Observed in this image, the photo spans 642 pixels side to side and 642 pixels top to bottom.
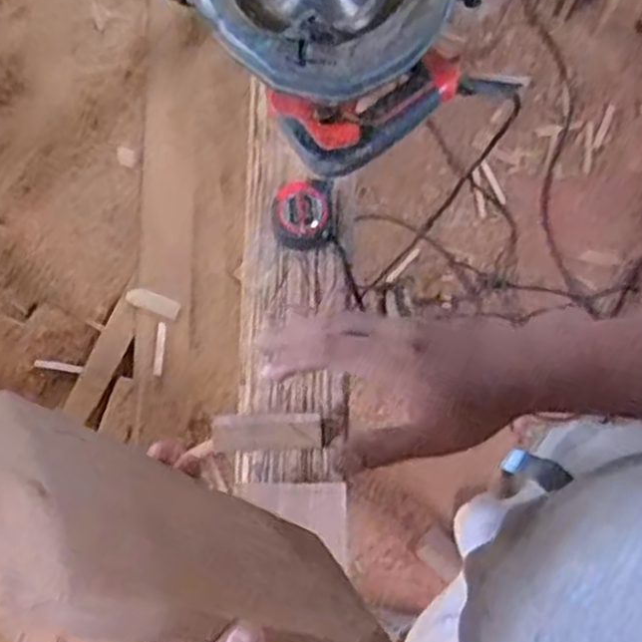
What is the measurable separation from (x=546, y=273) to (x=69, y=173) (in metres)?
1.084

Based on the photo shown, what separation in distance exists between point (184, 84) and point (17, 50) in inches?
15.21

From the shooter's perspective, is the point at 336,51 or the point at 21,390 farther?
the point at 21,390

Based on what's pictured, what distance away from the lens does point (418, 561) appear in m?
1.485

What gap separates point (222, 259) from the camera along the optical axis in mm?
1688

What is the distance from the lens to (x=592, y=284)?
172.3 cm

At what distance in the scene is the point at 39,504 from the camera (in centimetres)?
27.0

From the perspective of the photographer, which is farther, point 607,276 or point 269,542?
point 607,276

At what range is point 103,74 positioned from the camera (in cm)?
180.8

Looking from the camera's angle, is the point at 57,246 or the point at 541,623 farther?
the point at 57,246

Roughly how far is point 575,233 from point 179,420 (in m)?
0.987

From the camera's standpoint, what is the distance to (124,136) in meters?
1.751

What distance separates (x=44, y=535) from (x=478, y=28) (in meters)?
1.792

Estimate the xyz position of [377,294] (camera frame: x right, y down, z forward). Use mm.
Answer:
(115, -44, 1671)

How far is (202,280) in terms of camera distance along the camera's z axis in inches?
65.67

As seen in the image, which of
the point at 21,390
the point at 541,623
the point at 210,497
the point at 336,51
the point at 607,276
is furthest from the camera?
the point at 607,276

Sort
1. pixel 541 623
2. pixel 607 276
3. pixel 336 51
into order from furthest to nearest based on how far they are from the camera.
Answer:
pixel 607 276, pixel 336 51, pixel 541 623

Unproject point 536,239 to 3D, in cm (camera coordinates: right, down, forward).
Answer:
(47.5, -16.5, 177.6)

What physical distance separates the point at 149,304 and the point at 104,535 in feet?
4.384

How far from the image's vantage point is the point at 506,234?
1.762 metres

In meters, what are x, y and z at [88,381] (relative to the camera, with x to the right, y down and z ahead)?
(-0.498, 0.135, 1.562)

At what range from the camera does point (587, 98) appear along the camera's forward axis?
1.856m

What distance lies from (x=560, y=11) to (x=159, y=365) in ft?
3.915
